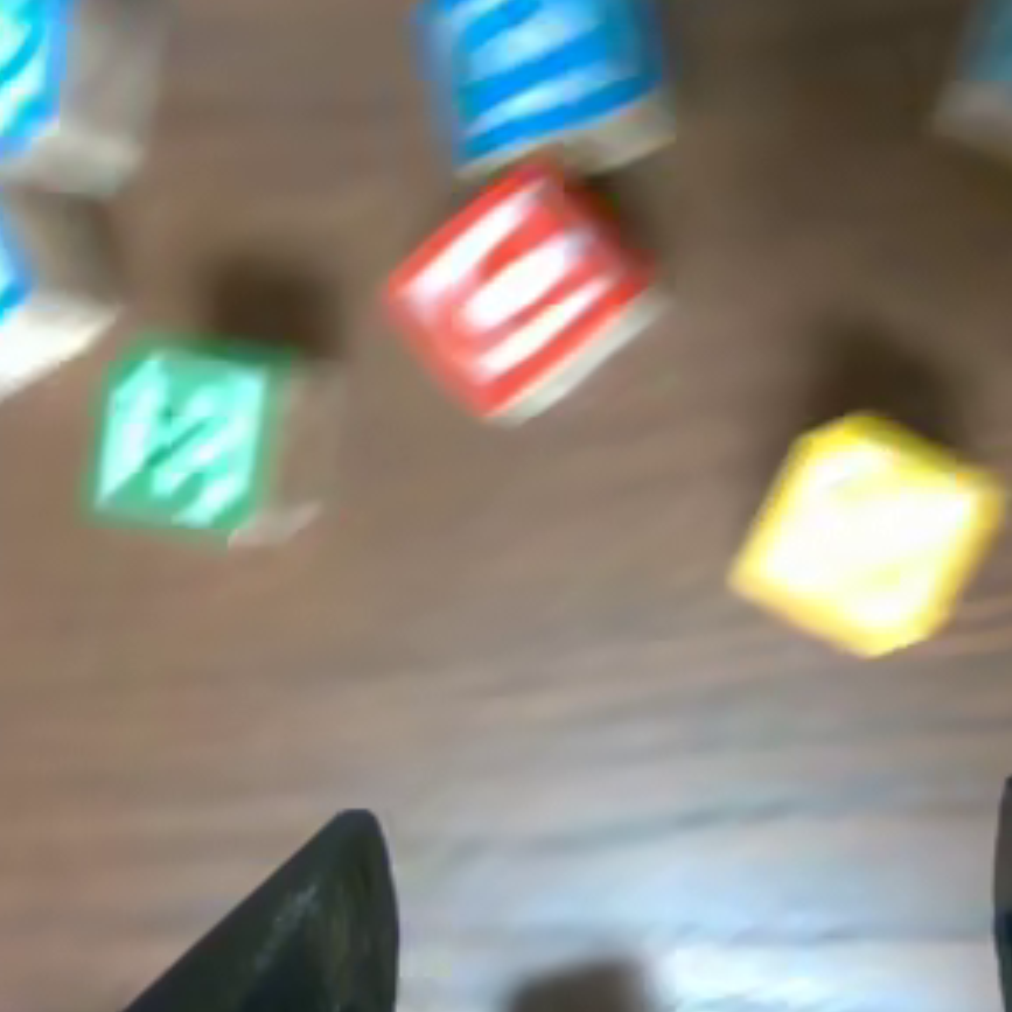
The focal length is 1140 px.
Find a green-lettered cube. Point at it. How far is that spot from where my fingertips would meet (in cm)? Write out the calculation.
Where the fingertips would meet: pixel (662, 899), depth ≈ 9.5 cm
Green-lettered cube: pixel (211, 453), depth ≈ 19.7 cm
Forward = object depth − fingertip depth = 19.7 − 9.5 = 10.2 cm
Right of the fingertips ≈ -7.8 cm
Down from the fingertips ≈ -4.0 cm
Straight-line distance = √(forward² + right² + down²) = √(10.2² + (-7.8)² + (-4.0)²) = 13.4 cm
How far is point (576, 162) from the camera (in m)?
0.207
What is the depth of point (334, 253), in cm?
22.5
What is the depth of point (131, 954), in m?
0.234
